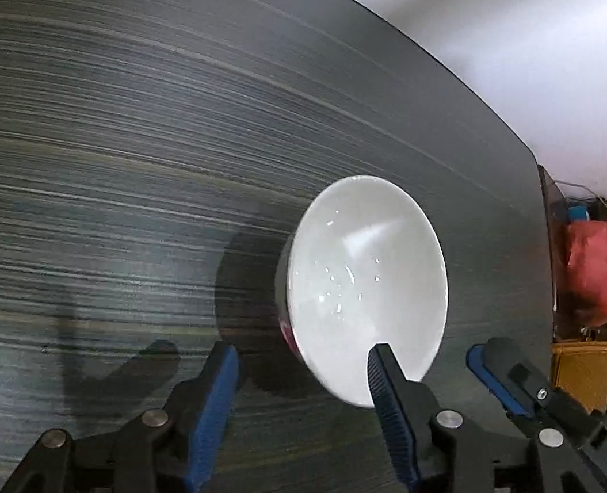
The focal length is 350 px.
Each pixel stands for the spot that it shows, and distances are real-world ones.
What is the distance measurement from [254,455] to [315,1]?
1.078 feet

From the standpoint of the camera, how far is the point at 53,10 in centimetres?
12.2

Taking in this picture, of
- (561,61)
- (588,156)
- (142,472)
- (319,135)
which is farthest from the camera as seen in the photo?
(588,156)

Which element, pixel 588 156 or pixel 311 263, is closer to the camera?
pixel 311 263

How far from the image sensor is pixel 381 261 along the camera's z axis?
0.655 feet

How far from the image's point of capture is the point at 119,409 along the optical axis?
124mm

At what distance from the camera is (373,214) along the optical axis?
189mm

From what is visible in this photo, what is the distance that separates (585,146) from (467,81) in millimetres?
471

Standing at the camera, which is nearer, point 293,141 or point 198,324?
point 198,324

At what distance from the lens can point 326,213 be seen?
174 millimetres

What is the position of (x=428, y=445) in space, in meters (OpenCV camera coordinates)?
(0.029, 0.045, 0.068)

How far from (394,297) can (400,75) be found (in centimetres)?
22.1

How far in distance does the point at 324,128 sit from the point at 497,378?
18.4 centimetres

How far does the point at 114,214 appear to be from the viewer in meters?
0.138

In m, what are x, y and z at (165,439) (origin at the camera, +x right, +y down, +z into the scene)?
(-0.032, 0.044, 0.068)

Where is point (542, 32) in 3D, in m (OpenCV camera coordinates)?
(0.426, -0.385, 0.435)

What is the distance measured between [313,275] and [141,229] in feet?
0.292

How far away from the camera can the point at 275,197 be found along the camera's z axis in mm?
191

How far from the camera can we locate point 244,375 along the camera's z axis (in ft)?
0.535

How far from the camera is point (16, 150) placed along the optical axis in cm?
11.2

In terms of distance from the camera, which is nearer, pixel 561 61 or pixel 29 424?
pixel 29 424

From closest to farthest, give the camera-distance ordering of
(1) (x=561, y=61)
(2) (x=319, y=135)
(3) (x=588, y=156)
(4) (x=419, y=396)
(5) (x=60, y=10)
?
1. (4) (x=419, y=396)
2. (5) (x=60, y=10)
3. (2) (x=319, y=135)
4. (1) (x=561, y=61)
5. (3) (x=588, y=156)

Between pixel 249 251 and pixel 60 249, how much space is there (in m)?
0.092
